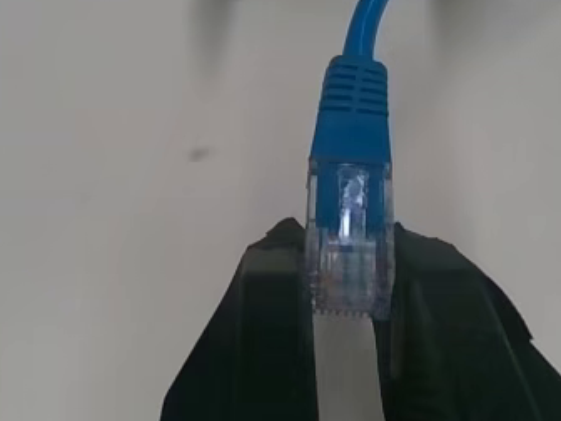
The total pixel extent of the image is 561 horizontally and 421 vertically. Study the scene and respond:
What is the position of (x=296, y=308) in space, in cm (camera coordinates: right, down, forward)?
(0.2, 1.1, 7.5)

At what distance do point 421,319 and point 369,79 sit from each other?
42 millimetres

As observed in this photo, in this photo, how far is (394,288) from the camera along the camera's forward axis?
8.2 centimetres

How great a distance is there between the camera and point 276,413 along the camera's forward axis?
0.063 metres

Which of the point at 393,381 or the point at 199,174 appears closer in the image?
the point at 393,381

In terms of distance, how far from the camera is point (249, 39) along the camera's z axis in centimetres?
19.1

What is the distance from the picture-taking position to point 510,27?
0.562 feet

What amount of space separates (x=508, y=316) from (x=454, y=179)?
0.082 m

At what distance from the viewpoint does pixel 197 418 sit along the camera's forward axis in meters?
0.064

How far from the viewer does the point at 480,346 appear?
68mm

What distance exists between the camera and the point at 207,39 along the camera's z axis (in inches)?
7.68

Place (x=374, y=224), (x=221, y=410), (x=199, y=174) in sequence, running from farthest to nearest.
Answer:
(x=199, y=174)
(x=374, y=224)
(x=221, y=410)

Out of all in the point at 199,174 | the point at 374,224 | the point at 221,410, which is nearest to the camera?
the point at 221,410

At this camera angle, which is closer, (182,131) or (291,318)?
(291,318)

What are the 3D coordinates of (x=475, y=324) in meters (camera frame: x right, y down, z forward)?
(0.021, 0.012, 0.071)

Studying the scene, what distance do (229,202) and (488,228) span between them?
0.200 feet

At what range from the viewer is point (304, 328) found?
7.3 centimetres

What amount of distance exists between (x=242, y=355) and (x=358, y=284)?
0.020m

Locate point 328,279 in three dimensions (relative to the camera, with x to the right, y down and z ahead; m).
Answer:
(0.006, 0.009, 0.083)

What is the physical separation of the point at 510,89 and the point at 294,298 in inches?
4.27

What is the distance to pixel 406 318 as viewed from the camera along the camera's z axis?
0.253ft

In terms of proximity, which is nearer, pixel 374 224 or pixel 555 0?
pixel 374 224

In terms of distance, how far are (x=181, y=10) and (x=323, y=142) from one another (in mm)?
129
